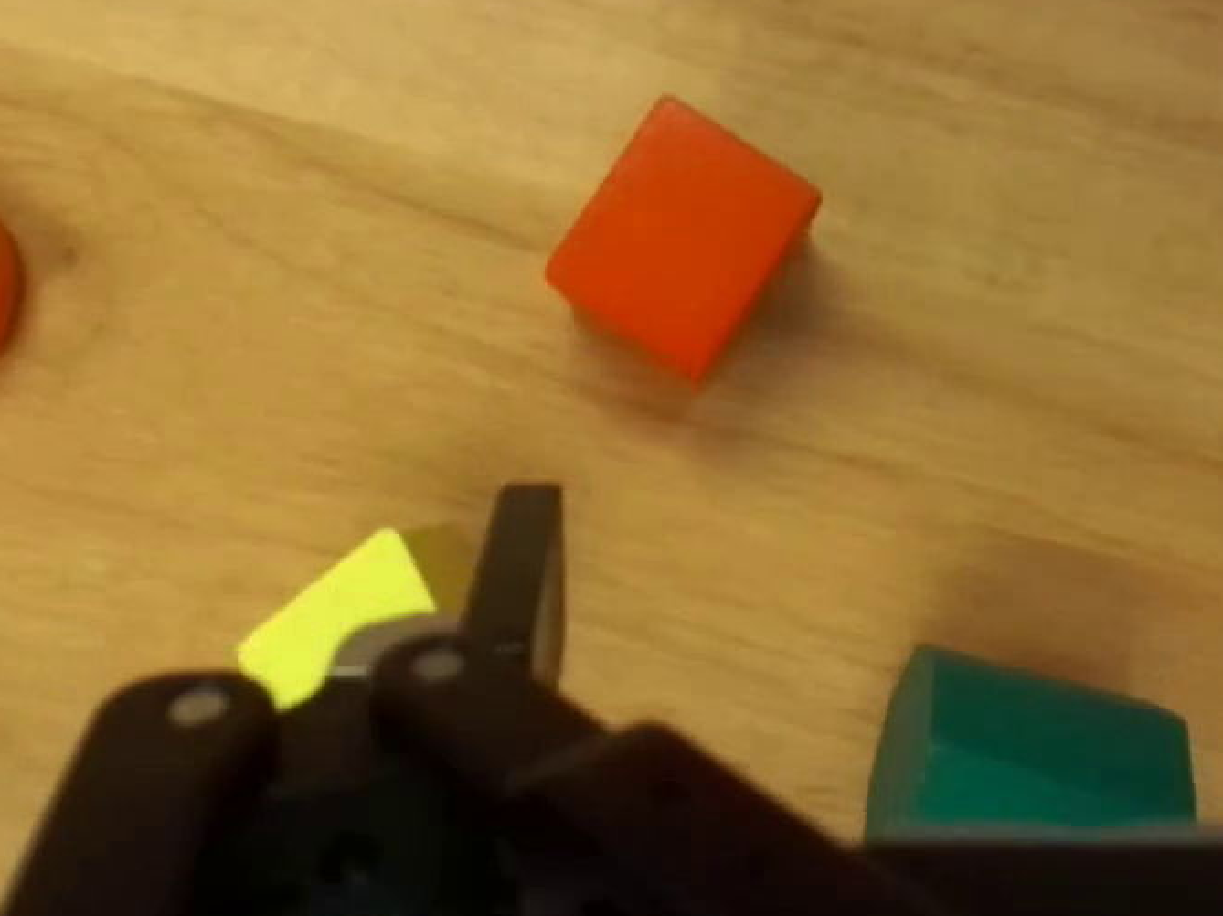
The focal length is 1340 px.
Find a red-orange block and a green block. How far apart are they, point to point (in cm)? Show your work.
Red-orange block: pixel (690, 229), depth ~ 19.0 cm
Green block: pixel (1015, 750), depth ~ 18.2 cm
Difference in the image plane ~ 8.4 cm
Depth difference = 19.0 - 18.2 = 0.8 cm
Distance = sqrt(difference in the image plane**2 + depth difference**2) = sqrt(8.4**2 + 0.8**2) = 8.4 cm
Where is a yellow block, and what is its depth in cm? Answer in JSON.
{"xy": [406, 571], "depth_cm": 18.7}
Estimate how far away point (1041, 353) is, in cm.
22.1
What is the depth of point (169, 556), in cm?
22.4
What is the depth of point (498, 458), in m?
0.223
